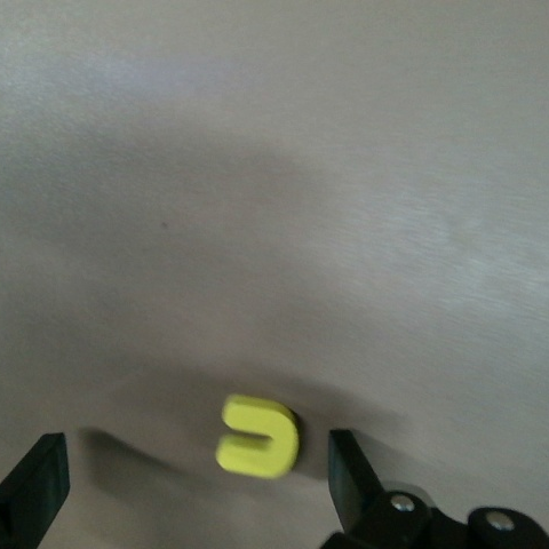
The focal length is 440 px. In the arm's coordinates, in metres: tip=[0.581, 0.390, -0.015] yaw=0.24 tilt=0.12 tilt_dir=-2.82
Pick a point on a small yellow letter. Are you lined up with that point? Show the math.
Small yellow letter: pixel (262, 435)
Going straight down, the gripper lands at: (198, 437)
Gap right in the image ≈ 0.024 m
Gap up in the image ≈ 0.010 m
Image right, in the arm's axes = (cos(yaw), sin(yaw)) = (cos(0.24), sin(0.24)) = (0.971, 0.238)
Image up, in the arm's axes = (-sin(yaw), cos(yaw)) = (-0.238, 0.971)
Move = gap right · image right + gap up · image up = 0.024 · (0.971, 0.238) + 0.010 · (-0.238, 0.971) = (0.021, 0.015) m
Target = tip + move = (0.581, 0.390) + (0.021, 0.015) = (0.602, 0.405) m
Length of the move = √(0.021² + 0.015²) = 0.026 m
Lined up (within 0.02 m)? 0.026 ≥ 0.02, so no
